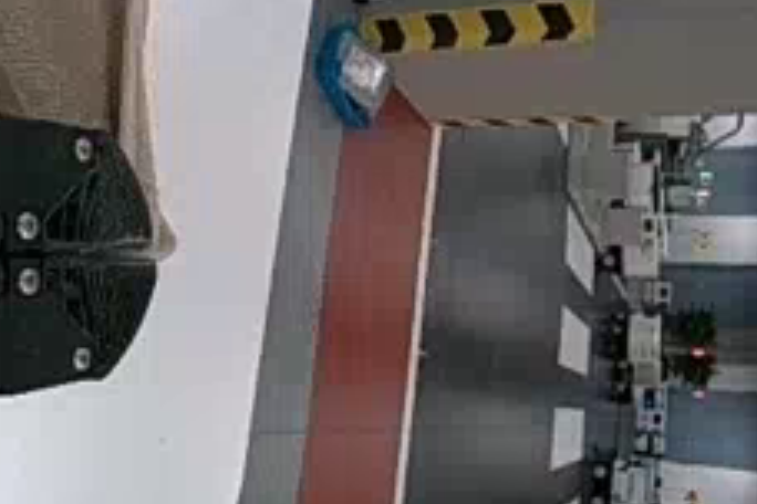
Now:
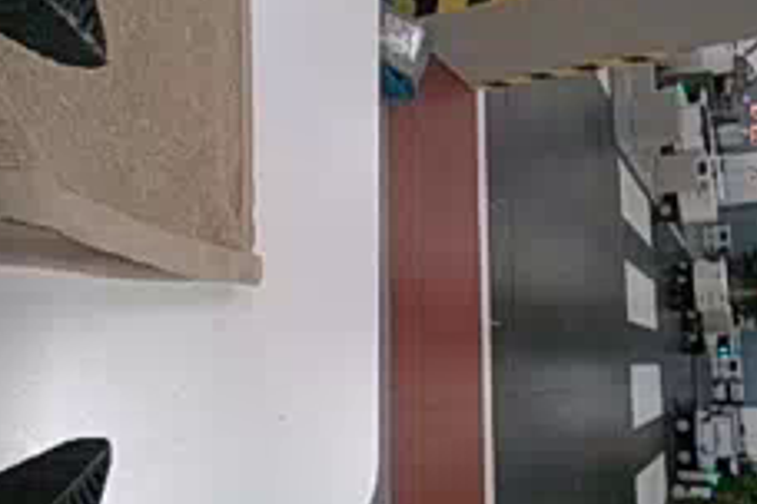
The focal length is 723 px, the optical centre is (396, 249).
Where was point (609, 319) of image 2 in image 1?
[539, 361]
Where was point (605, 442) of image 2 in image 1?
[521, 481]
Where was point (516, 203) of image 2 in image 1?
[460, 240]
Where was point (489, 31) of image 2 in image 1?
[451, 75]
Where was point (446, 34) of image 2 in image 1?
[408, 72]
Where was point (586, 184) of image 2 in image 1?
[532, 228]
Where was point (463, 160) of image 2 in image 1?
[412, 193]
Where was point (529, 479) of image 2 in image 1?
out of view
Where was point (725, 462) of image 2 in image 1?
out of view
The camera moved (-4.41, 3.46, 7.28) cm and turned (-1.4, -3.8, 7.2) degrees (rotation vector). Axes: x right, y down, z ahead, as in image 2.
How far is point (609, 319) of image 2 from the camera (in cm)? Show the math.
Match in image 1: (539, 361)
Lens distortion: small
With the camera's turn undone = (539, 361) rotated by (1.4, 3.8, -7.2) degrees = (601, 323)
Disparity in x = 601 - 609 = -8 px, too small to triangulate
Estimated depth ≈ 566.3 cm
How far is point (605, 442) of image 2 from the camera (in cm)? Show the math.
Match in image 1: (521, 481)
Lens distortion: small
With the camera's turn undone = (521, 481) rotated by (1.4, 3.8, -7.2) degrees = (597, 444)
Disparity in x = 597 - 605 = -8 px, too small to triangulate
Estimated depth ≈ 521.3 cm
